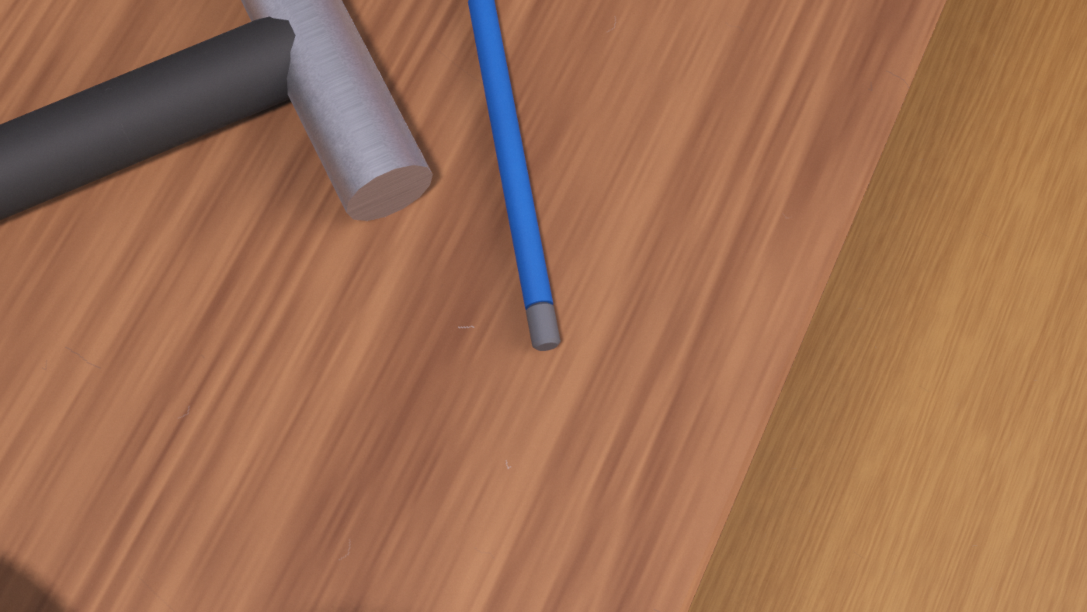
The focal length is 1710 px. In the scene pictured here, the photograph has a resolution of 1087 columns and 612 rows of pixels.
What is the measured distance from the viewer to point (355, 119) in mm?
481

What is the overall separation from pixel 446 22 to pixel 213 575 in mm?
182

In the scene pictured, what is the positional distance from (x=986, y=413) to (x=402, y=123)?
1.04 metres

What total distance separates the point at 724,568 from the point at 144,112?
0.97 meters

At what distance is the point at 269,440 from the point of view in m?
0.47

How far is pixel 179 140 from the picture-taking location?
494 mm

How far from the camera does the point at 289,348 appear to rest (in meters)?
0.48

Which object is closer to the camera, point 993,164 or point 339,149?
point 339,149

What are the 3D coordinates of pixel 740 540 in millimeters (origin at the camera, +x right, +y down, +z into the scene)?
(160, 191, 1389)

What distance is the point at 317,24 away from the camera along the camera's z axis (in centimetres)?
49.3

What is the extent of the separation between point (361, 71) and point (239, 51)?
36 mm

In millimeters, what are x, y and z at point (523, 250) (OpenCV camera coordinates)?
(-6, -16, 487)

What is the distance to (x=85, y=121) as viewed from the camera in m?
0.48

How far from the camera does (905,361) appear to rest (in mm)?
1449

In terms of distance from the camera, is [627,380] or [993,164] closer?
[627,380]

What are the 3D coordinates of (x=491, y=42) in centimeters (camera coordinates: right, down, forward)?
(-1.6, -7.9, 51.2)

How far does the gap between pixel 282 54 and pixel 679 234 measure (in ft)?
0.41

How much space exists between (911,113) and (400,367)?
1.14 m

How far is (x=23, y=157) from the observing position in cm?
47.8

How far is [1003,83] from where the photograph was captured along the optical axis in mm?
1551
